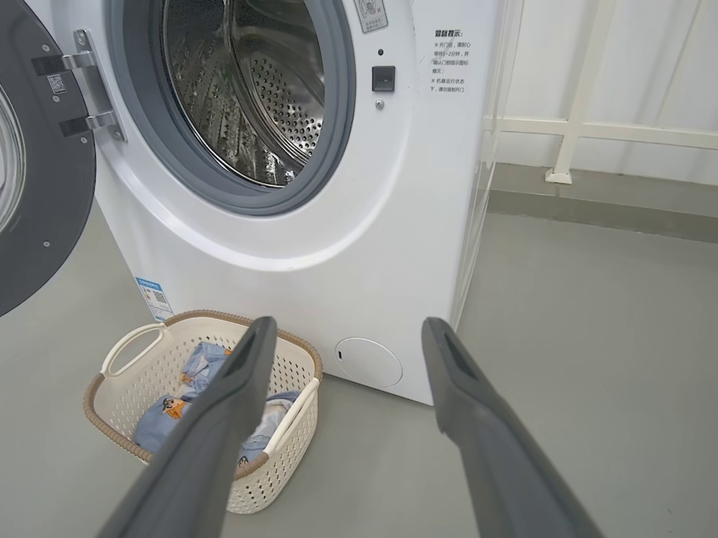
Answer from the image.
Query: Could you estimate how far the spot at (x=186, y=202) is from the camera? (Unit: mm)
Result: 530 millimeters
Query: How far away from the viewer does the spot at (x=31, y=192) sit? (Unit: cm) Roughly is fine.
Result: 42 centimeters
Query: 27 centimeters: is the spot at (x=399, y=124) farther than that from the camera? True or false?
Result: True
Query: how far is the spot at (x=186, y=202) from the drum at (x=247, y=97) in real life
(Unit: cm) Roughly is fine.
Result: 35 centimeters
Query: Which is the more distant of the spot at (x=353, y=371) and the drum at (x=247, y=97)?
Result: The drum at (x=247, y=97)
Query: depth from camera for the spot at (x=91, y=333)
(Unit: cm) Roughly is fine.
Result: 73 centimeters
